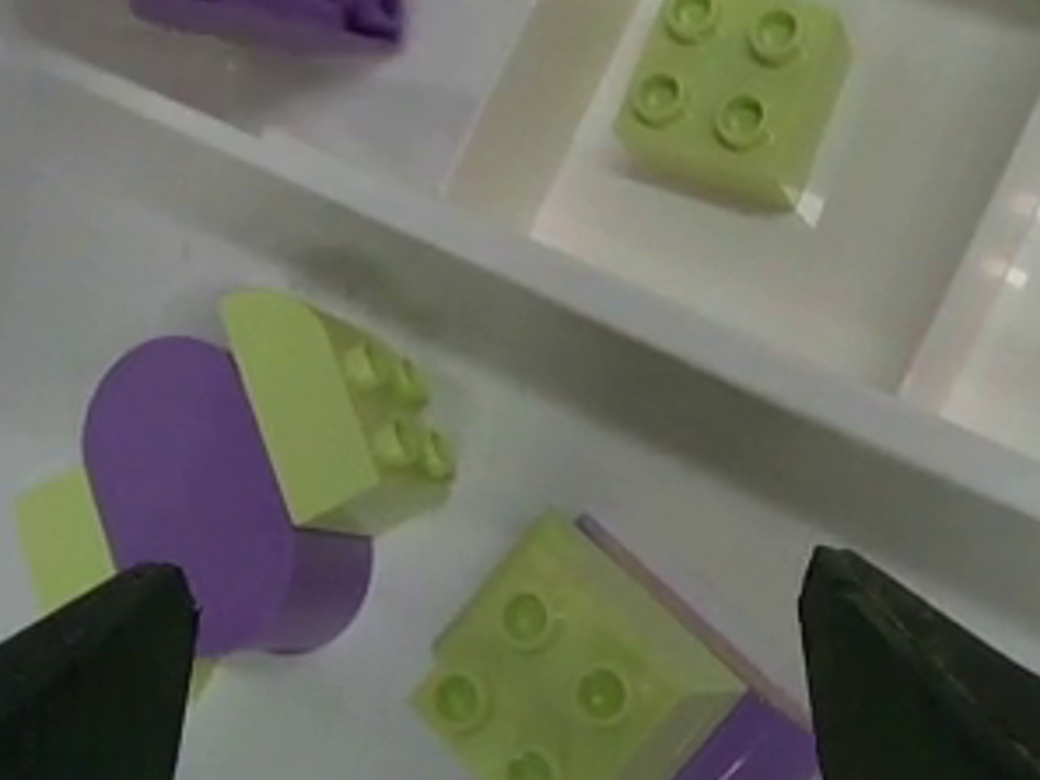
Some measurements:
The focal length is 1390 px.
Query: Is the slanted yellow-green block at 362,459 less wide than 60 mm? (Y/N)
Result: Y
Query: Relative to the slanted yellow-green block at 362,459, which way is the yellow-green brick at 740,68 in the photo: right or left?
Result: right
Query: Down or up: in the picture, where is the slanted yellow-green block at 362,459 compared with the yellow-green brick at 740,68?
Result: down
